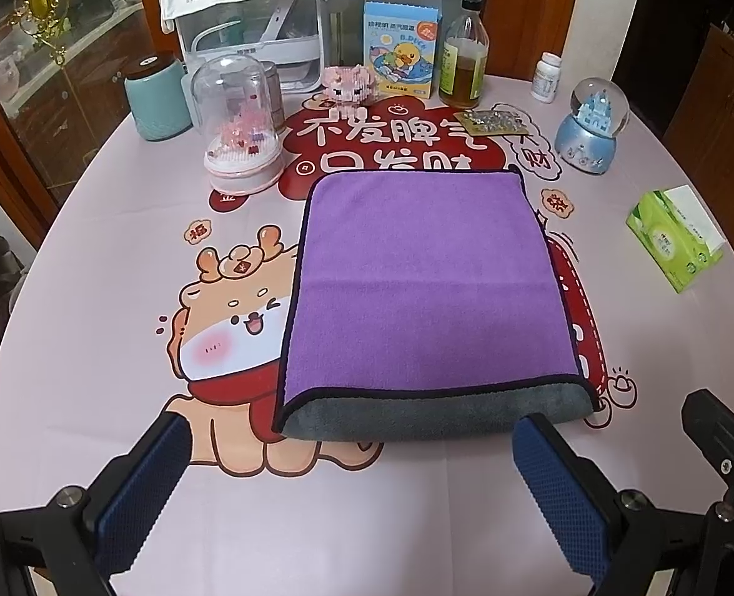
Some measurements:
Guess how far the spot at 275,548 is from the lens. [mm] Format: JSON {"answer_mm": 255}
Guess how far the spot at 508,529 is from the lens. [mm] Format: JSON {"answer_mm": 266}
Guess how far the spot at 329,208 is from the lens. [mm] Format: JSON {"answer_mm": 447}
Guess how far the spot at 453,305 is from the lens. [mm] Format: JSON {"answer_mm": 379}
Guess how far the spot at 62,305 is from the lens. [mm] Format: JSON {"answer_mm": 370}
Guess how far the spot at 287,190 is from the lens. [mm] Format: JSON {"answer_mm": 471}
